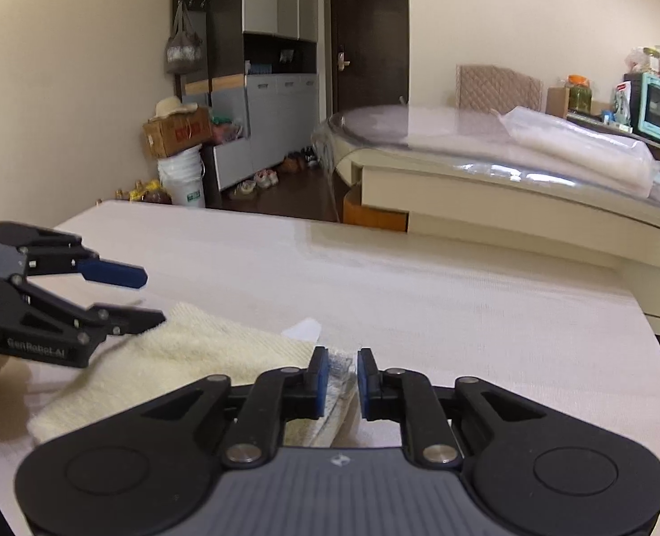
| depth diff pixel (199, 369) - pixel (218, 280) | -11 centimetres |
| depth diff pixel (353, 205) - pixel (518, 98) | -86 centimetres |
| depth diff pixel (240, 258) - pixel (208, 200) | -187 centimetres |
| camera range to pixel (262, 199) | 230 centimetres |
